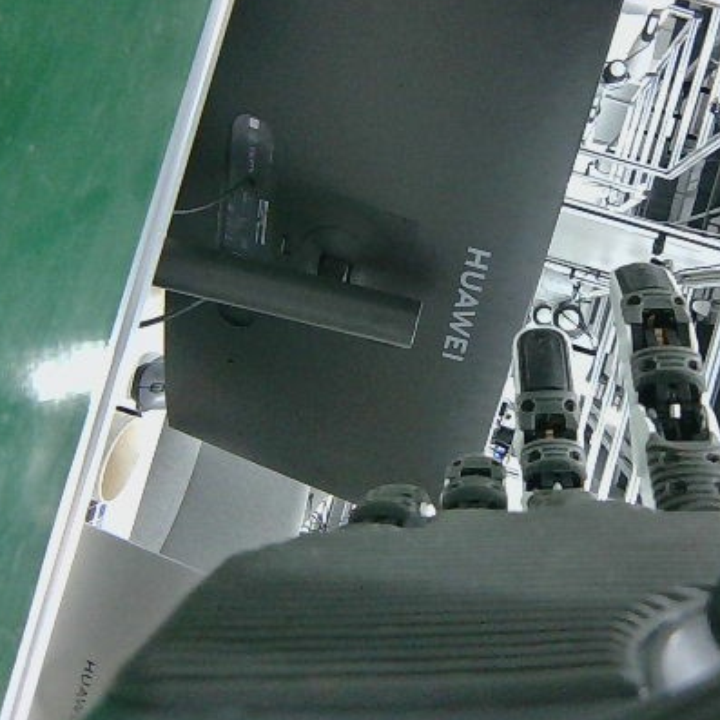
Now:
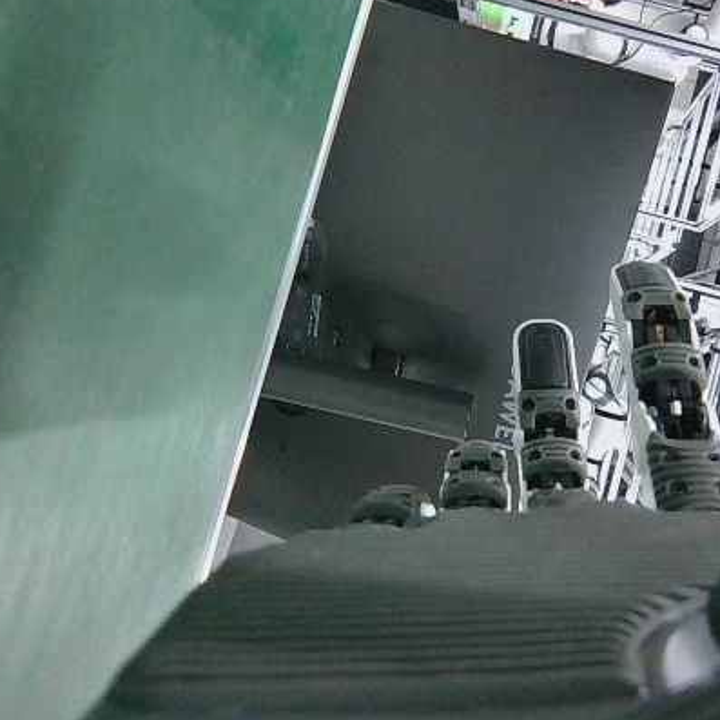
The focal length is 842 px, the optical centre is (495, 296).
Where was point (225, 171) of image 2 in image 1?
out of view
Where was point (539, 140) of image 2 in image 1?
[491, 38]
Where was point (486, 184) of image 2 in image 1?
[437, 84]
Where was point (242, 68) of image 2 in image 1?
out of view
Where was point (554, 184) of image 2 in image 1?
[505, 84]
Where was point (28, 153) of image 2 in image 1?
out of view
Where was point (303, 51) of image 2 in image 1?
out of view
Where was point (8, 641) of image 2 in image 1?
out of view
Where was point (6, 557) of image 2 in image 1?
out of view
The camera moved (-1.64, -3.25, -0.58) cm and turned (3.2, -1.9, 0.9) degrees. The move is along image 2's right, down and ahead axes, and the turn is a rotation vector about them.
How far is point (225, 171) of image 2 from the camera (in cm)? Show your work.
Same point in image 1: out of view, so can't triangulate
Depth by eye ≈ 17.1 cm
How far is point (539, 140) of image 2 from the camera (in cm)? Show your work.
Same point in image 1: (491, 38)
Lens distortion: small
Without the rotation = (491, 38) rotated by (-3.2, 1.9, -0.9) degrees = (515, 88)
Shift in y = 88 − 140 = -52 px
Pixels from centre = 88 − 296 = -208 px
Depth = (focal length × move down − pixels from centre × move ahead) / shift = (842 × (-3.25) − (-208) × (-0.58)) / (-52) = (-2736.5 − 120.64) / (-52) = -2857.14 / (-52) = 54.9 cm
